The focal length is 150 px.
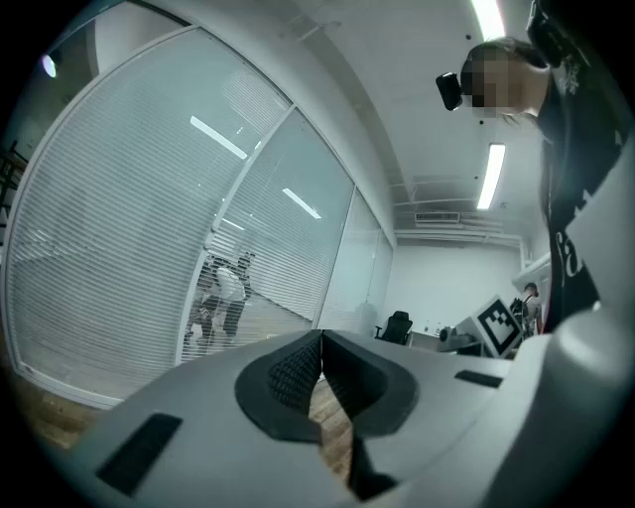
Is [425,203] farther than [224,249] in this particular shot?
Yes

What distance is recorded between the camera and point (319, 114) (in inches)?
48.04

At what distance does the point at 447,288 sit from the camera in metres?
2.587

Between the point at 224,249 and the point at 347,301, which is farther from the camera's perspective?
the point at 347,301

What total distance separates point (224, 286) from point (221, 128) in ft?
3.131

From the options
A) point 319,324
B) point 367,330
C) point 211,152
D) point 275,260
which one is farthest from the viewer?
point 367,330

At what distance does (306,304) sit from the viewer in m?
1.292

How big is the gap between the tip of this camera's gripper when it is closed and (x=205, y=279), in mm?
855

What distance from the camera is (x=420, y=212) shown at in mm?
2907

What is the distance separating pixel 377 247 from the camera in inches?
100.92

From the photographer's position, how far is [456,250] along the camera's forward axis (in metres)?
2.712

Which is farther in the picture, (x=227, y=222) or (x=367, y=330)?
(x=367, y=330)

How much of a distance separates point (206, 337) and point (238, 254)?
1.753 ft

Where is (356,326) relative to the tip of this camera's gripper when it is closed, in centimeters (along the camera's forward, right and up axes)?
(203.2, 57.5, -107.5)

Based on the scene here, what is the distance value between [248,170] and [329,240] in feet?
3.147

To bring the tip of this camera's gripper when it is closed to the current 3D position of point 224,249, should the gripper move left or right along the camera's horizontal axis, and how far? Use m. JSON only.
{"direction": "left", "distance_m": 0.543}

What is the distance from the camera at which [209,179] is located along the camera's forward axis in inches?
26.29

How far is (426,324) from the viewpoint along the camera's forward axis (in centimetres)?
256.4

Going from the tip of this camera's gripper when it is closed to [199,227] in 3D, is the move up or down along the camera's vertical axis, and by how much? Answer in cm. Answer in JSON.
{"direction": "up", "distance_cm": 19.3}

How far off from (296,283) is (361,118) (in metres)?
2.605

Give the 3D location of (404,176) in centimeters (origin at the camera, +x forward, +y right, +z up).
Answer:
(249.1, 166.1, 151.9)

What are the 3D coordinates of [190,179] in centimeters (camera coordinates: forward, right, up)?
(59.3, -66.9, 39.3)

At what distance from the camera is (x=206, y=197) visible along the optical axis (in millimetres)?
673

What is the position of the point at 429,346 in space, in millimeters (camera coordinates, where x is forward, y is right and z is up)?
(2243, 2141, -1807)

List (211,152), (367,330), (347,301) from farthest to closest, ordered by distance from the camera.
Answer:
(367,330)
(347,301)
(211,152)

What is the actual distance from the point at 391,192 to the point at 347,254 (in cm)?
228.7

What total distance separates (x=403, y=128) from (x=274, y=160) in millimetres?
2113
